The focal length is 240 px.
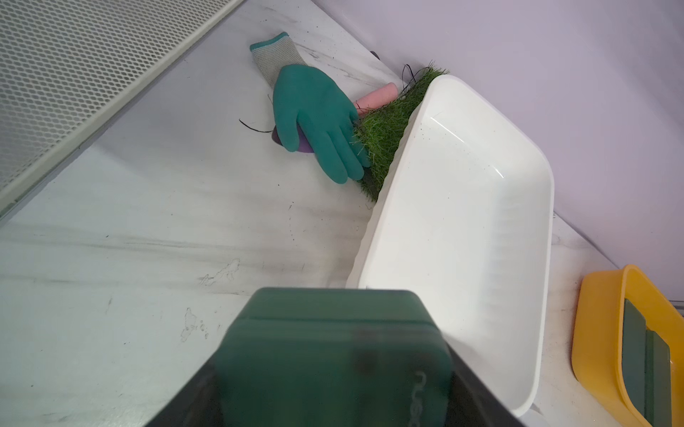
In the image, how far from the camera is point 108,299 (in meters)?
0.223

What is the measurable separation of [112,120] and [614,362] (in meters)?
0.757

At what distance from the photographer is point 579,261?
0.514 meters

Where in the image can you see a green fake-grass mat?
(388,126)

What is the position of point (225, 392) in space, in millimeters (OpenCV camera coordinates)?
(-29, 45, 63)

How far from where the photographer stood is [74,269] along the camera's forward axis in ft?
0.720

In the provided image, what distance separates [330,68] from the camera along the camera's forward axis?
0.386m

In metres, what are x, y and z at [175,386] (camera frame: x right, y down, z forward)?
(-0.152, 0.156, 0.226)

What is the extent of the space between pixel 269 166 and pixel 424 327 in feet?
0.912

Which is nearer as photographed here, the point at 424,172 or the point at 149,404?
the point at 149,404

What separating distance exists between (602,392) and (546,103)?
0.454 meters

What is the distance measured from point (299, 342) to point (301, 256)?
0.773ft

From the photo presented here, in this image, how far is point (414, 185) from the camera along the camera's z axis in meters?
0.359

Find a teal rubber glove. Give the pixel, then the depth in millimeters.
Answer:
[314,115], 322 millimeters

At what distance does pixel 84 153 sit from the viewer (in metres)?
0.243

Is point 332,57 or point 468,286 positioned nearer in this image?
point 468,286

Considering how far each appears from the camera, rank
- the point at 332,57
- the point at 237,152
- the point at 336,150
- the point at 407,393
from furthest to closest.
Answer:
1. the point at 332,57
2. the point at 336,150
3. the point at 237,152
4. the point at 407,393

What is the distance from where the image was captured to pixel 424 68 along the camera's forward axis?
1.408ft

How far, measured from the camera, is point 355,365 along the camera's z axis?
6.6 centimetres
